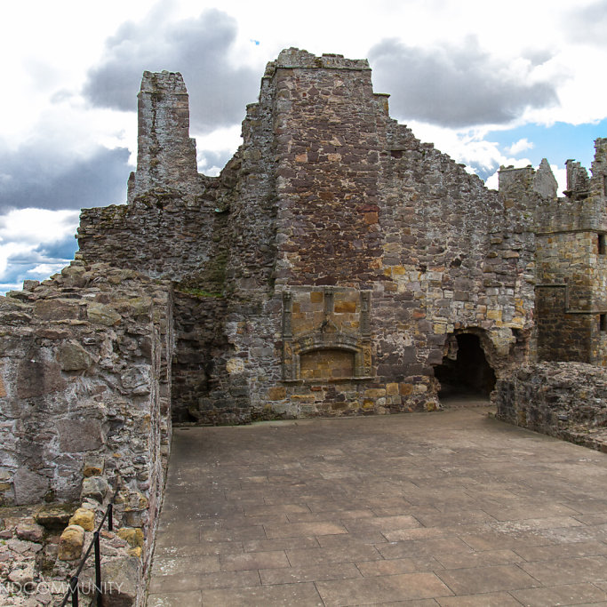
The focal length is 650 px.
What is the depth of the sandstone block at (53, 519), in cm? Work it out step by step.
Edges: (32, 515), (72, 513)
True span ~ 27.6 cm
Apparent span = sqrt((72 - 32)**2 + (515 - 513)**2) = 40 px
Depth = focal length * true span / apparent span = 650 * 27.6 / 40 = 448.5 cm
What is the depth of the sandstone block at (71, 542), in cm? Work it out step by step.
Edges: (72, 524), (72, 560)
True span ~ 22.3 cm
Apparent span = 560 - 524 = 36 px
Depth = focal length * true span / apparent span = 650 * 22.3 / 36 = 402.6 cm
